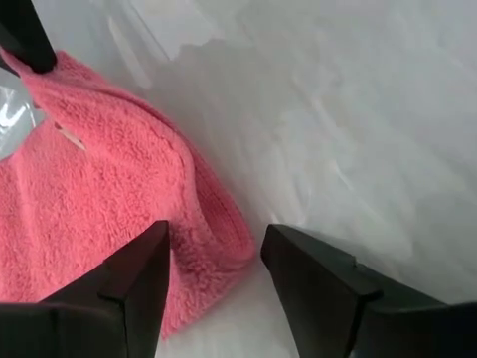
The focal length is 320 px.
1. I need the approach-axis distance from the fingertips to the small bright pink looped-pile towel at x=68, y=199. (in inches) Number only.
1.7
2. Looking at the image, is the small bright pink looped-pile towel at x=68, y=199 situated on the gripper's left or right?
left
